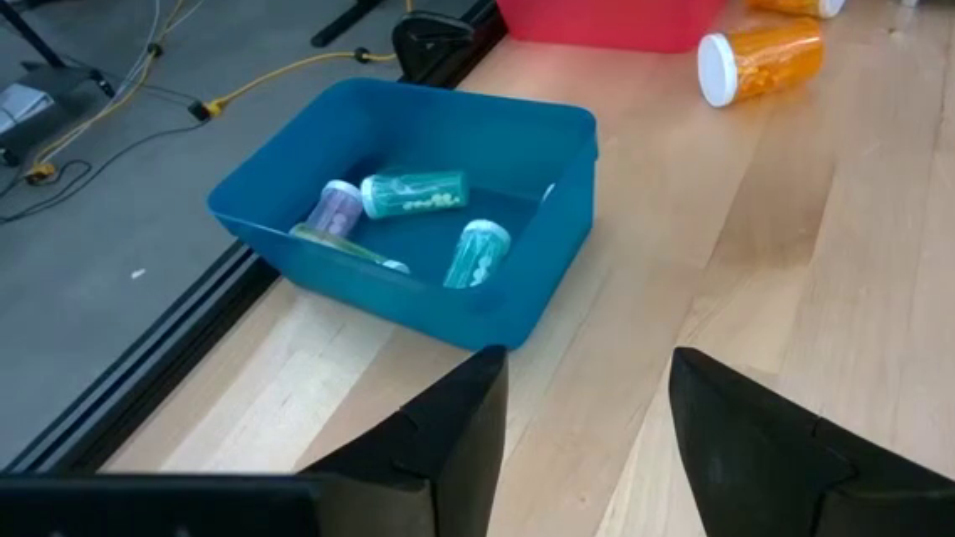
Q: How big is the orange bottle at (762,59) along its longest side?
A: Somewhere around 3.1 inches.
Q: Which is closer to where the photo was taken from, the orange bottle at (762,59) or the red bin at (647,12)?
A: Going with the orange bottle.
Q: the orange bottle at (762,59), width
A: 1.5 inches, roughly.
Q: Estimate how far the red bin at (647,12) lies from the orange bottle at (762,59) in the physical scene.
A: Estimated: 3.9 inches.
